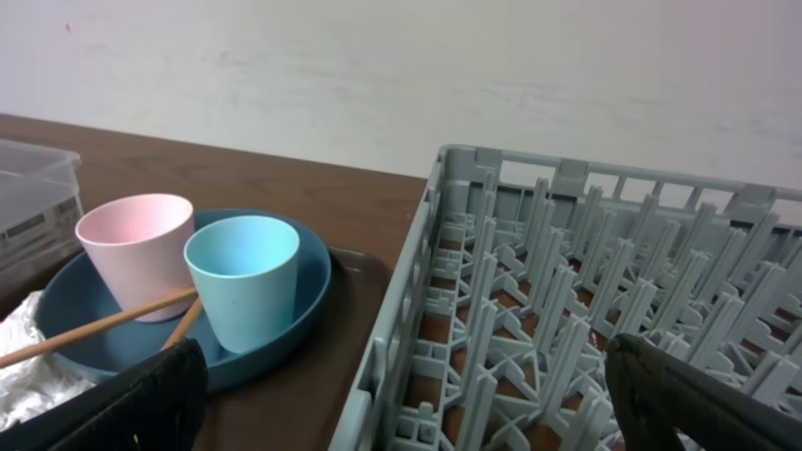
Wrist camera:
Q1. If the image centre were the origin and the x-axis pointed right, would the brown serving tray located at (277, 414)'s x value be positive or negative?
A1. negative

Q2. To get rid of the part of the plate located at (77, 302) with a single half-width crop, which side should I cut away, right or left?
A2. left

